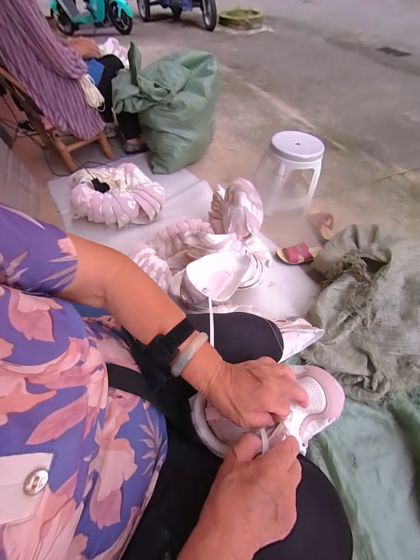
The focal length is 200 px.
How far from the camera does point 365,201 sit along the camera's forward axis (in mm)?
1242

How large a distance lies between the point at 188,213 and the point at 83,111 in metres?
0.757

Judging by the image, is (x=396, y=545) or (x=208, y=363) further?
(x=396, y=545)

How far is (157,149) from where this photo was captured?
120.0 centimetres

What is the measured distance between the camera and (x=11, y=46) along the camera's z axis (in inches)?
32.46

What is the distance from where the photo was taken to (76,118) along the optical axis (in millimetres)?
1077

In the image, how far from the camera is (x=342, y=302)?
0.759m

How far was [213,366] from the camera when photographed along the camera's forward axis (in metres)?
0.260

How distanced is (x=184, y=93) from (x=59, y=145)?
739 mm

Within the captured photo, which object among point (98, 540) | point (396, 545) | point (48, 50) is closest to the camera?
point (98, 540)

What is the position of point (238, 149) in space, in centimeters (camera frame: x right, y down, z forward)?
(20.2, -93.5, 146.7)

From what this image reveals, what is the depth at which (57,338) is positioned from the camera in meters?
0.174

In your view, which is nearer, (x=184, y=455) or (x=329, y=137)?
(x=184, y=455)

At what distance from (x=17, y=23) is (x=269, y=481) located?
1514 millimetres

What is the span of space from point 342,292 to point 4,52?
5.420ft

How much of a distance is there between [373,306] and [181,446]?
2.418 ft

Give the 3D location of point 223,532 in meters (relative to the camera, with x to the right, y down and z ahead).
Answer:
(0.011, 0.218, 0.176)

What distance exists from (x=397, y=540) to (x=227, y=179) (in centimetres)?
148.7

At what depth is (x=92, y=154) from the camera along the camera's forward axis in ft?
4.416

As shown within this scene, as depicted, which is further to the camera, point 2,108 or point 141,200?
point 2,108

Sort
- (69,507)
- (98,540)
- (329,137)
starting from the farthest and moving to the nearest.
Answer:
(329,137) > (98,540) > (69,507)

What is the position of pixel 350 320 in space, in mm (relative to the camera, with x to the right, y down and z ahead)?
(501, 146, 728)

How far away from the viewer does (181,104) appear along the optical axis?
3.411 ft
